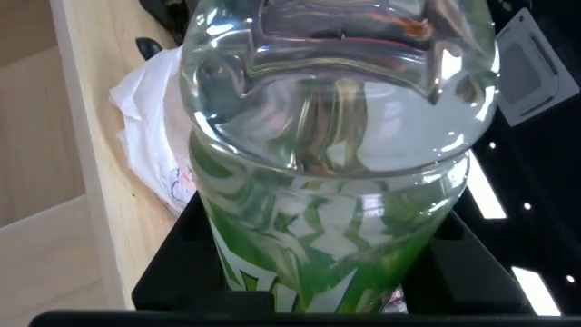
pixel <143, 34> distance from lens	66.8 cm
pixel <23, 123> distance from lens	100.3 cm
estimated 3D distance, pixel <46, 288> to pixel <177, 24>	81.4 cm
range offset pixel <37, 83> behind pixel <177, 24>	14.5 cm
pixel <78, 84> distance from viewpoint	35.8 cm
